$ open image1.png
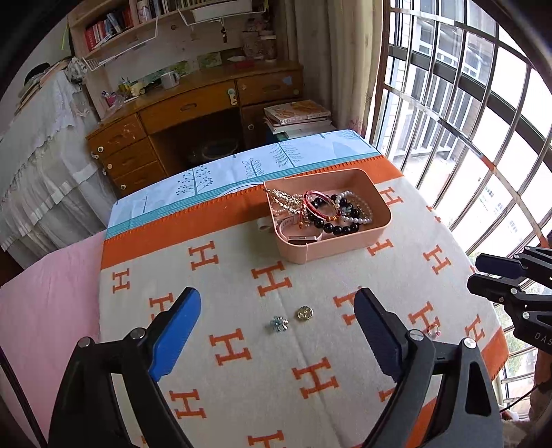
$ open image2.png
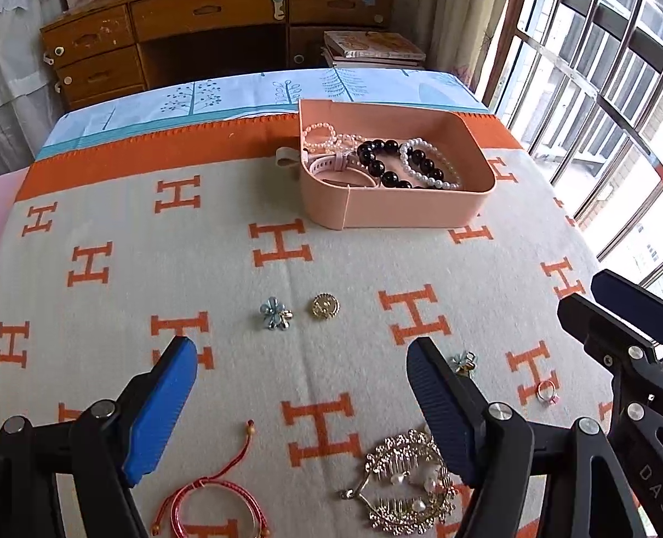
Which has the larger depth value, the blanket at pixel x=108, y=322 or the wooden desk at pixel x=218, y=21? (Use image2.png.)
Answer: The wooden desk
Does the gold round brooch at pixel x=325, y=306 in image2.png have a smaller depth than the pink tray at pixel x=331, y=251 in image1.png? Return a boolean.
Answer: True
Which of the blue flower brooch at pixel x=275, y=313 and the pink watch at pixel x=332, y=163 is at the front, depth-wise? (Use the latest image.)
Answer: The blue flower brooch
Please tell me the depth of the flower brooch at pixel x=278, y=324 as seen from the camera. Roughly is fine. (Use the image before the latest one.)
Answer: About 25cm
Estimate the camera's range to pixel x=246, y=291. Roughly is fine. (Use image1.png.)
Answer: About 29cm
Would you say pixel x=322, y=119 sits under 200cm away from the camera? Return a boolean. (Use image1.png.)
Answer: True
